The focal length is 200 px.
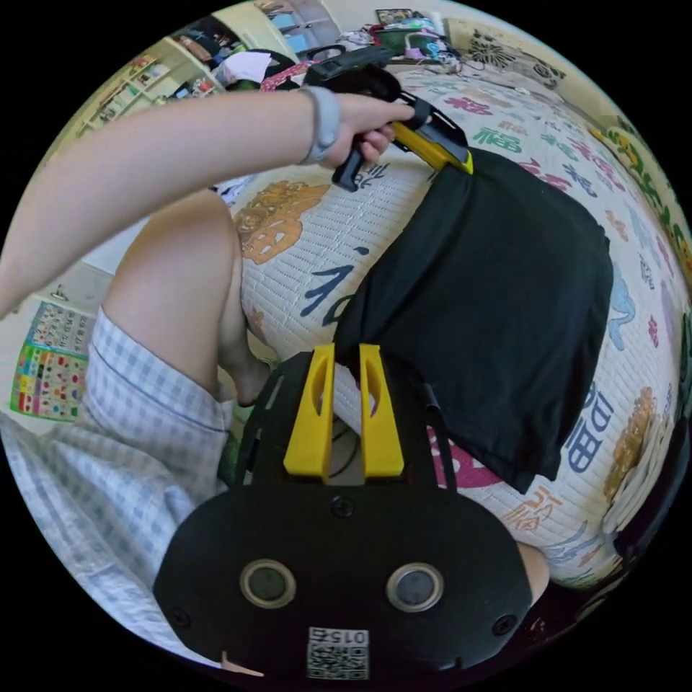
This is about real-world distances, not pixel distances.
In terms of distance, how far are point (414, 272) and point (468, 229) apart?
75 mm

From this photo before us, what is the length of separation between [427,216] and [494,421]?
194 millimetres

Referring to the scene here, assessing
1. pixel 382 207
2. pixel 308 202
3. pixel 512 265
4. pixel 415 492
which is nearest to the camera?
pixel 415 492

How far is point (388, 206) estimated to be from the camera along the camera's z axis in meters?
0.211

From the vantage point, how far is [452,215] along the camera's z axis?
6.19 inches

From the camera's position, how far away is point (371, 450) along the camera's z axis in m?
0.064

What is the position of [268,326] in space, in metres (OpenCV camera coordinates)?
(-0.107, -0.033, 0.260)

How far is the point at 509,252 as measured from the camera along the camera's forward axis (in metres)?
0.136

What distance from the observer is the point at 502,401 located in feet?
0.454

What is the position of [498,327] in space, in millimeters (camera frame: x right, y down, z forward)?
(128, -20, 143)

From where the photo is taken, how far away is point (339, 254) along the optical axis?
8.66 inches

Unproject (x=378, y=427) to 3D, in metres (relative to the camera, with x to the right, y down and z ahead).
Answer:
(0.011, 0.028, 0.072)

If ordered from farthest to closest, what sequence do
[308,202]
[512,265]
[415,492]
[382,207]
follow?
[308,202] → [382,207] → [512,265] → [415,492]

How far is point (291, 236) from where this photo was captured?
0.821 ft

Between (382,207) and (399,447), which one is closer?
(399,447)

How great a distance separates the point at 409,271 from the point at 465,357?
88mm

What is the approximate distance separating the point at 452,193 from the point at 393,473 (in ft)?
0.795

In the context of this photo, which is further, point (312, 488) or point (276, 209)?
point (276, 209)

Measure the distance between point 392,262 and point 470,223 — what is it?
0.095m

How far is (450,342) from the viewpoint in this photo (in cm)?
15.6

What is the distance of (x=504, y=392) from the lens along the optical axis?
0.138m

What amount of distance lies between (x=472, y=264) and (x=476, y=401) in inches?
4.71
